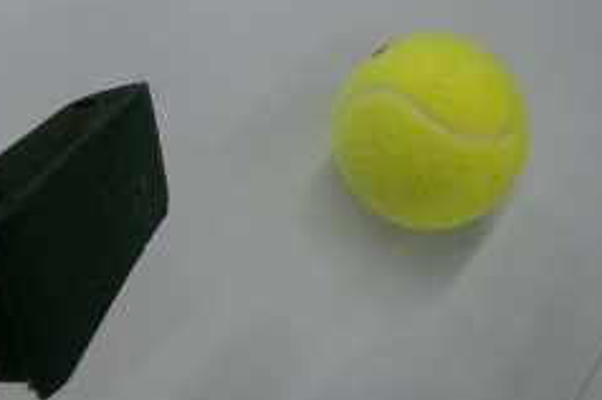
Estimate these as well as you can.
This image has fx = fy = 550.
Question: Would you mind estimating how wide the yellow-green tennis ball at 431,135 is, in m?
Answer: Approximately 0.062m

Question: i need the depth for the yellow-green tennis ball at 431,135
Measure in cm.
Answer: Approximately 16.2cm

